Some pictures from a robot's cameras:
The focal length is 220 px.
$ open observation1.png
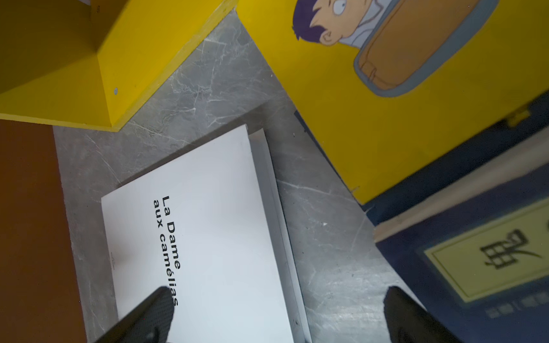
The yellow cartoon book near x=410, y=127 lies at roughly 9.7cm from the camera.
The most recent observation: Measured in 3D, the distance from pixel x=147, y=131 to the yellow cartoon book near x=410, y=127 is 29.8cm.
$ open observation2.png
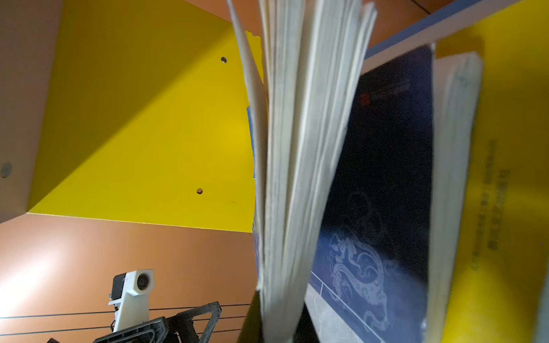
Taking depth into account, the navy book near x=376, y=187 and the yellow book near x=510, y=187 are 4.4cm apart.
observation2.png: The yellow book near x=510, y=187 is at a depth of 7.3cm.
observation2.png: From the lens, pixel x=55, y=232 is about 46.1cm away.
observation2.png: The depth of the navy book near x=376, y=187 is 10.4cm.
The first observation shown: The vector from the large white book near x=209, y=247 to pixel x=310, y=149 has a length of 11.9cm.
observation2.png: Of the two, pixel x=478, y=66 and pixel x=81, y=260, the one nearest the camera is pixel x=478, y=66.
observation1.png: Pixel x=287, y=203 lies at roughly 18.1cm from the camera.
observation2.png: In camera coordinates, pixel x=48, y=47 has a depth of 16.7cm.
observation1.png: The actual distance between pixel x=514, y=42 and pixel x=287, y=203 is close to 14.6cm.
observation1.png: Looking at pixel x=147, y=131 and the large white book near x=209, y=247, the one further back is pixel x=147, y=131.
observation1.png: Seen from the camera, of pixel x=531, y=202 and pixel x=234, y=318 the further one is pixel x=234, y=318.
